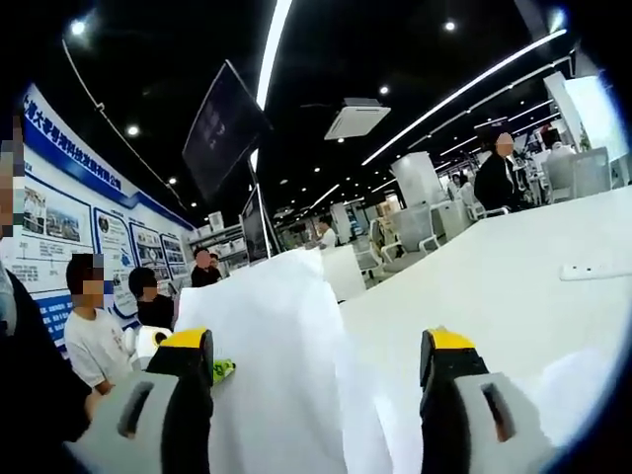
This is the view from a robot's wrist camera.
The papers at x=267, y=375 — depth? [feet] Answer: 0.4 ft
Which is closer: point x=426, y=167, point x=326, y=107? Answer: point x=326, y=107
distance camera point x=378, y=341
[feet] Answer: 0.9 ft
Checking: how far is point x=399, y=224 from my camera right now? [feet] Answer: 8.2 ft
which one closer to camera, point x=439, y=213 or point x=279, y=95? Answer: point x=279, y=95
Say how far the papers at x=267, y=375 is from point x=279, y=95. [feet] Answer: 9.9 ft
